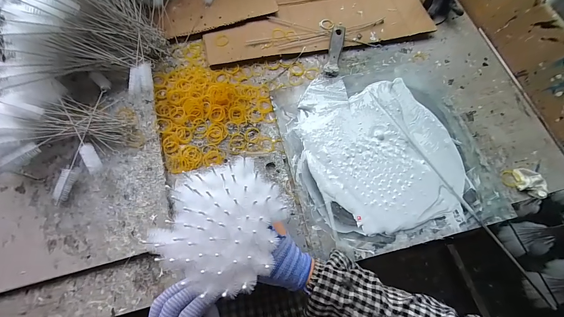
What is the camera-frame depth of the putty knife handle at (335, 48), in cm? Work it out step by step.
Opposite edges: (339, 26), (330, 76)
Real size across the view ~ 10.5 cm
Apparent size = sqrt((339 - 330)**2 + (76 - 26)**2) = 51 px
Focal length ~ 270 px
Depth = focal length * real size / apparent size = 270 * 10.5 / 51 = 55.6 cm
